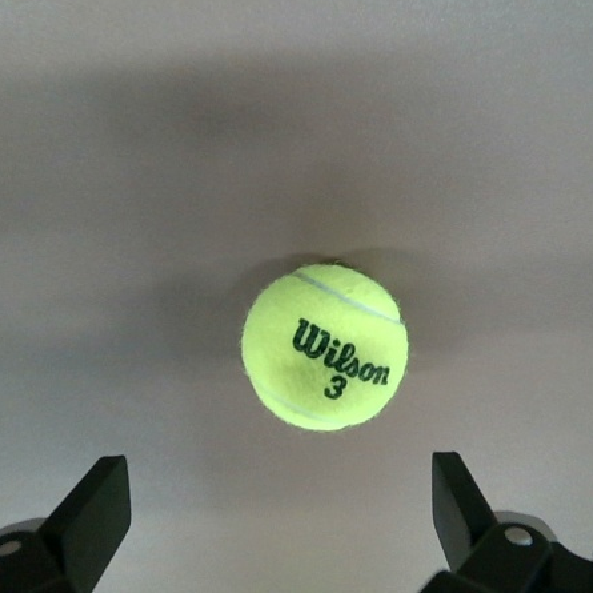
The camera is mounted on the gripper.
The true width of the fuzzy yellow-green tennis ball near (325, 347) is 0.066 m.
